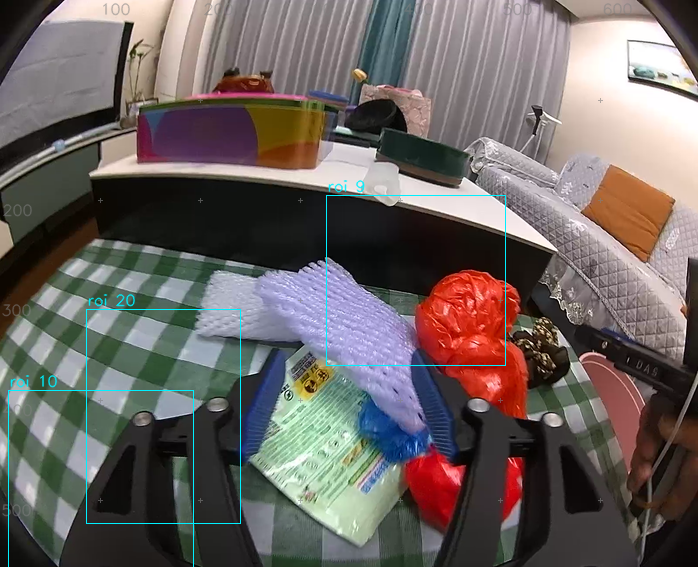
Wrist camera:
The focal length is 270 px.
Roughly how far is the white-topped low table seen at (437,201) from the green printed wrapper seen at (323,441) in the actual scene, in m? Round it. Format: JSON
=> {"value_m": 0.24}
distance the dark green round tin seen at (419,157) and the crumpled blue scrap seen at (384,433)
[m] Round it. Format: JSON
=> {"value_m": 0.33}
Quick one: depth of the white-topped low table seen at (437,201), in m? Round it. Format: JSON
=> {"value_m": 0.26}
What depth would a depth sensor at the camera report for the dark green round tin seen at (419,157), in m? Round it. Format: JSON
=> {"value_m": 0.33}
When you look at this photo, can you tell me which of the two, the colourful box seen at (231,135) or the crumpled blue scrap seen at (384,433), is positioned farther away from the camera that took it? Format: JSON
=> {"value": "colourful box"}
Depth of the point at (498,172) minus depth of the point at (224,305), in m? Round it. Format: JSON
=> {"value_m": 1.02}
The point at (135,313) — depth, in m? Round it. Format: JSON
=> {"value_m": 0.19}
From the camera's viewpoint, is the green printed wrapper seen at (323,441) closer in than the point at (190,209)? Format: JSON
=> {"value": true}
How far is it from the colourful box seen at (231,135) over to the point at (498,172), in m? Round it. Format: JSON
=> {"value_m": 1.43}
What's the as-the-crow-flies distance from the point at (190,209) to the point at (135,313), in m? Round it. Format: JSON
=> {"value_m": 0.12}
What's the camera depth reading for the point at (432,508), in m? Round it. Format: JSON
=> {"value_m": 0.10}
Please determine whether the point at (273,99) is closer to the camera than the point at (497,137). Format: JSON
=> {"value": true}
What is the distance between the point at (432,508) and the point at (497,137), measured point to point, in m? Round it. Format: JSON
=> {"value_m": 2.38}
